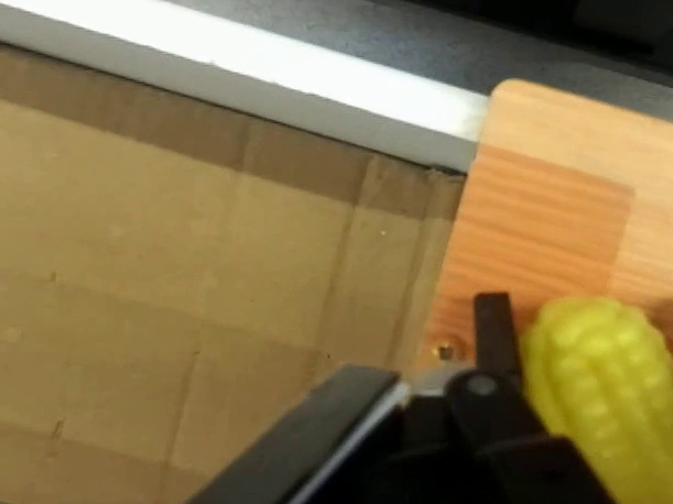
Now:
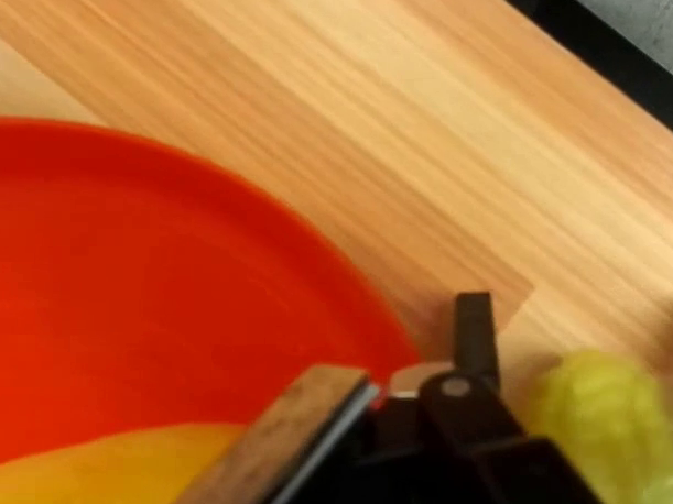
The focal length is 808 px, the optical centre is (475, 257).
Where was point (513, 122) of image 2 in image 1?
out of view
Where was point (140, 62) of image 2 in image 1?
out of view
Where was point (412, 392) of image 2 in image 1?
on the gripper
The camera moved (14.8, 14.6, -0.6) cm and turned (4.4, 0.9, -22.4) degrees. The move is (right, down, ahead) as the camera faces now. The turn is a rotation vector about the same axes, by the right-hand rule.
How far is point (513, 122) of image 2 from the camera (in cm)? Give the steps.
In image 1: out of view, so can't triangulate
Estimated depth ~ 19.0 cm
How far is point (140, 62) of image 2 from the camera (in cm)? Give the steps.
In image 1: out of view, so can't triangulate
Estimated depth ~ 18.4 cm
